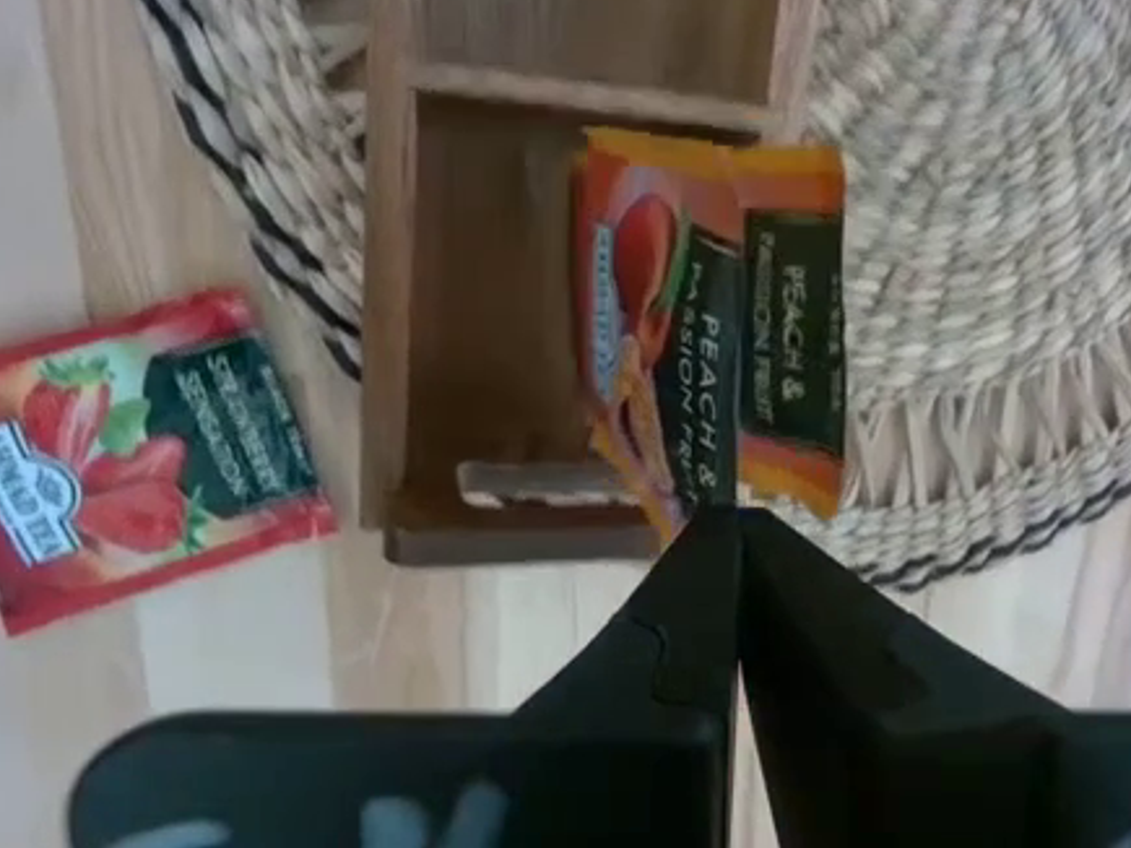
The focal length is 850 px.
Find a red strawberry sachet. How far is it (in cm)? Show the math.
Pixel: (97, 459)
Edges: (61, 333), (144, 588)
Size in pixels = sqrt((144 - 61)**2 + (588 - 333)**2) = 268 px
Physical size ~ 6.2 cm
Depth = focal length * physical size / size in pixels = 850 * 6.2 / 268 = 19.7 cm
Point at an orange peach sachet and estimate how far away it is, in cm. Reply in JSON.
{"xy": [716, 308], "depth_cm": 12.2}
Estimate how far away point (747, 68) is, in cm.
16.1
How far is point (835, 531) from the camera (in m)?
0.25
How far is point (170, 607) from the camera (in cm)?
20.4
